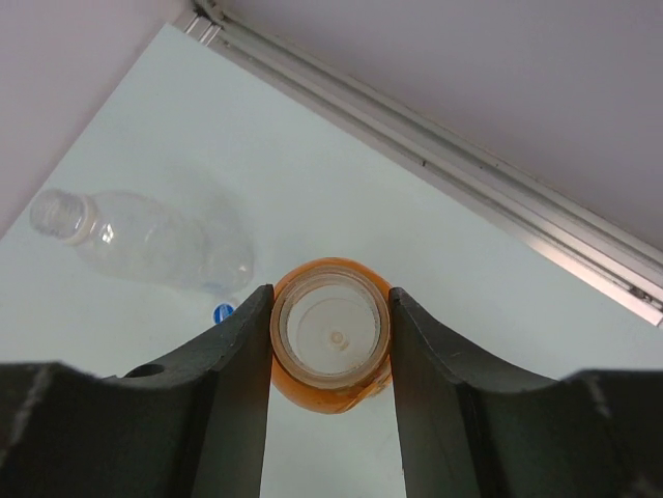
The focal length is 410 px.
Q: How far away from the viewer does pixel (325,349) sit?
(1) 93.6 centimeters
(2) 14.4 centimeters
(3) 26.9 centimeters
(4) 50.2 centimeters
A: 2
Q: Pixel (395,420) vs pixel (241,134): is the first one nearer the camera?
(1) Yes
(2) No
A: 1
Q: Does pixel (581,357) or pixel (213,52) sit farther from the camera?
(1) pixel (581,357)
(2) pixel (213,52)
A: 2
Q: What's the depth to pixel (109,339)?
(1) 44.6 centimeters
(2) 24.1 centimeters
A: 1
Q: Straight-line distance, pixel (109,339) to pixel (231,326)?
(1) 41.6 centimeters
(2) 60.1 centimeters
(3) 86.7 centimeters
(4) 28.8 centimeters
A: 1
